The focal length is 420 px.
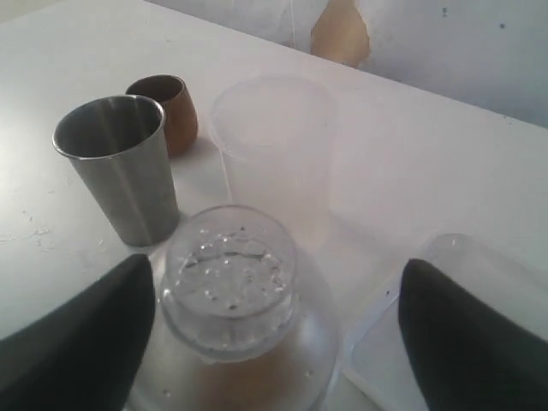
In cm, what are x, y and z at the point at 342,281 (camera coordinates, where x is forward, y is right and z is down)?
(36.0, 6.0, 8.1)

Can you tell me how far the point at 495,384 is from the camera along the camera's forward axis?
7.3 centimetres

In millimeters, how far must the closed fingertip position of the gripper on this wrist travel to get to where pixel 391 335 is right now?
233

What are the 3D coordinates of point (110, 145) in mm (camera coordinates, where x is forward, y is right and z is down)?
(390, -149, -37)

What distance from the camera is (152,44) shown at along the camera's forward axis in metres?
0.759

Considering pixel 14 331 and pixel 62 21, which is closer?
pixel 14 331

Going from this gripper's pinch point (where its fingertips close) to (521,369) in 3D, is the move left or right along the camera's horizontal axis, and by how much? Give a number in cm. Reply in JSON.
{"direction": "right", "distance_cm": 3.8}

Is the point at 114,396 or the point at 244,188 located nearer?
the point at 114,396

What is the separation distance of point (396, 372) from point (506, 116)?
36.6cm

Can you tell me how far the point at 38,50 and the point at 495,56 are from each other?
2.457ft

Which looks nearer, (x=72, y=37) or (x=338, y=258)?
(x=338, y=258)

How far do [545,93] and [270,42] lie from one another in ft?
1.384

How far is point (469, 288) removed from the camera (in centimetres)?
34.6

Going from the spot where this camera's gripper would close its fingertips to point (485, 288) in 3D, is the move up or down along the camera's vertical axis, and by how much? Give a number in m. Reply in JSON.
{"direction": "down", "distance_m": 0.049}

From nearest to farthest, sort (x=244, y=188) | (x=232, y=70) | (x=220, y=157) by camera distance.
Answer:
(x=244, y=188), (x=220, y=157), (x=232, y=70)

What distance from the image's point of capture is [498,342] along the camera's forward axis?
78 mm

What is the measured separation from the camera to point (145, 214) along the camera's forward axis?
0.375m

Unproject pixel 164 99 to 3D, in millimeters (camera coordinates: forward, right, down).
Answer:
(487, -124, -100)

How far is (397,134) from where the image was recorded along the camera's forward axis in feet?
1.675

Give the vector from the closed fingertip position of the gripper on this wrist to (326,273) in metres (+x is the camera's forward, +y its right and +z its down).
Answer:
(0.248, 0.045, 0.042)

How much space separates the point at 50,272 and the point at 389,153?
368mm

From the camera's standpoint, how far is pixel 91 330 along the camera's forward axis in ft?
0.265

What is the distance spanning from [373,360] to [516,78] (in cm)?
40.4

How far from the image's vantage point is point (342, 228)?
0.406 metres

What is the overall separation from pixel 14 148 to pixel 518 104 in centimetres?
64.2

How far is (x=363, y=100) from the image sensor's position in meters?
0.571

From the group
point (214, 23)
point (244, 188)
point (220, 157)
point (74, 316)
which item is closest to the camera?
point (74, 316)
